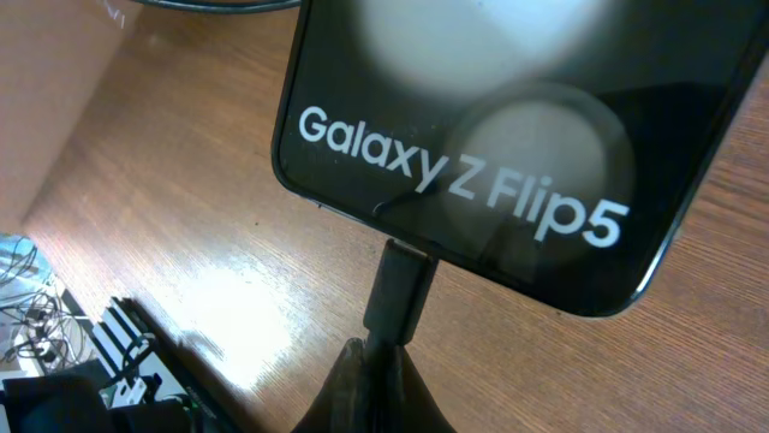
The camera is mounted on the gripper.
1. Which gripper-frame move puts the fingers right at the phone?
Right by 0.8 inches, then up by 2.3 inches, then back by 0.2 inches.
